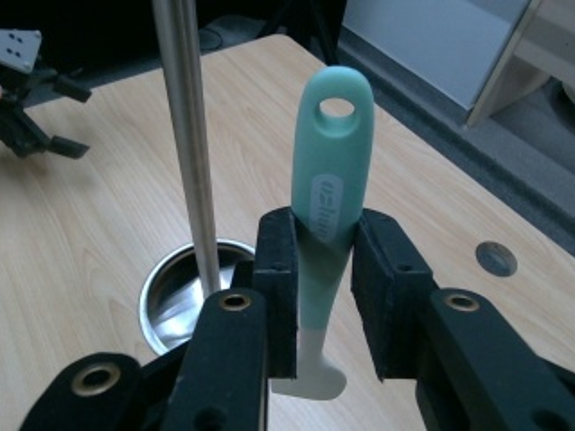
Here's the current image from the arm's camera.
- What distance is the surface at (527, 149) from the camera at (cm)?
- 153 centimeters
- Looking at this photo, what's the depth of the surface at (331, 124) (cm)?
- 9 centimeters
- Along the viewing direction, how far away is the surface at (493, 74) (cm)?
- 140 centimeters
- In this picture, how far from the camera is the surface at (428, 106) (cm)?
- 163 centimeters
- Along the viewing direction, how far away is the surface at (552, 69) (cm)?
- 125 centimeters
- Depth estimate for the surface at (87, 63), please. In cm, please.
- 154 centimeters
- What is the depth value of the surface at (275, 307) (cm)?
- 8 centimeters
